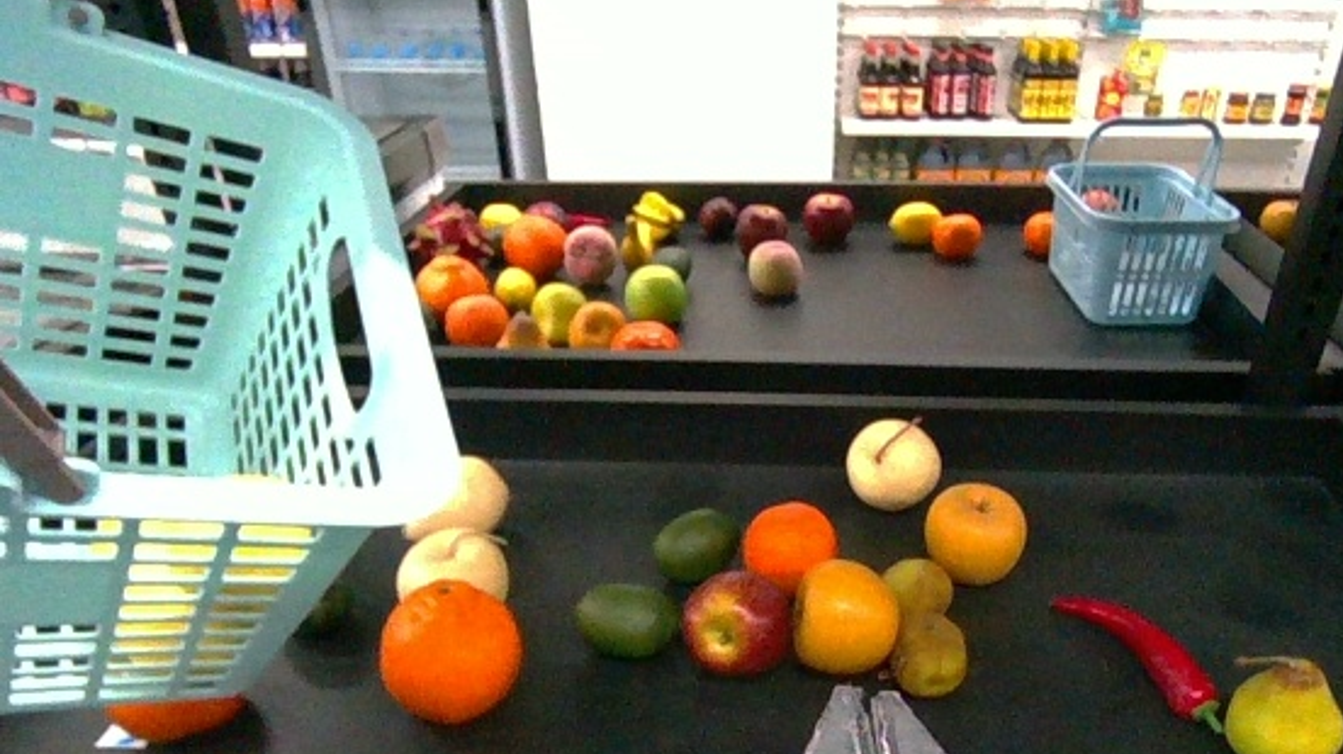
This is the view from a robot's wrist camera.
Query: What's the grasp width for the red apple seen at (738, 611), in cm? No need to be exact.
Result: About 8 cm across.
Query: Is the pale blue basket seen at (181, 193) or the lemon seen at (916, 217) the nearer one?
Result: That would be the pale blue basket.
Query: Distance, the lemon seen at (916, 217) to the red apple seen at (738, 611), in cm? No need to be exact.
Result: approx 115 cm
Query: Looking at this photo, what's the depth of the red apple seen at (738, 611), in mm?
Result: Around 698 mm.
